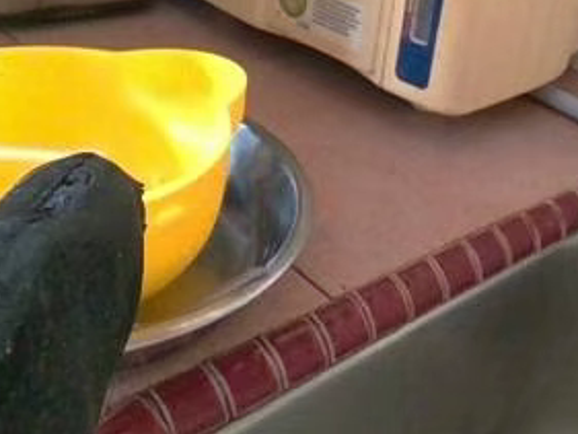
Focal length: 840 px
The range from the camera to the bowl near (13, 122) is 28.4 centimeters.
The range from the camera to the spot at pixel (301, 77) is 42.6 centimeters.
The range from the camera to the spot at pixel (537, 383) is 38.0 centimeters.
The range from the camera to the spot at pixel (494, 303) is 32.9 centimeters.
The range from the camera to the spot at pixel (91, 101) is 29.3 centimeters.
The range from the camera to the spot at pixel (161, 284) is 24.4 centimeters.
